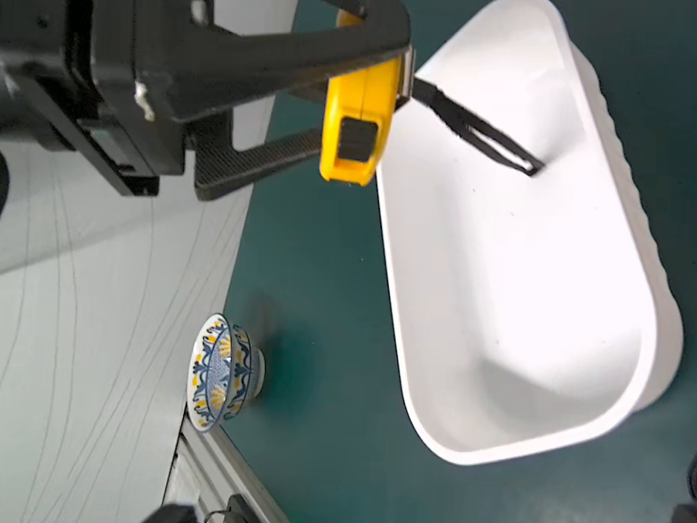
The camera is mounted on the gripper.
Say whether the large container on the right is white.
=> Yes, it is white.
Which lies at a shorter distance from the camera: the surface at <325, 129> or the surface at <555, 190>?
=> The surface at <325, 129>, it seems.
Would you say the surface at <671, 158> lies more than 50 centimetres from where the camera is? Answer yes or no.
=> no
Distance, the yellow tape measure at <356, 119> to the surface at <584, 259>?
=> Approximately 19.1 centimetres.
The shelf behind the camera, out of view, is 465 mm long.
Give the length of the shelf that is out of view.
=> The shelf is 465 mm long.
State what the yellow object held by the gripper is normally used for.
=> It is normally used for measuring lengths.
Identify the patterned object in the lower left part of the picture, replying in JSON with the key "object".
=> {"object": "bowl"}
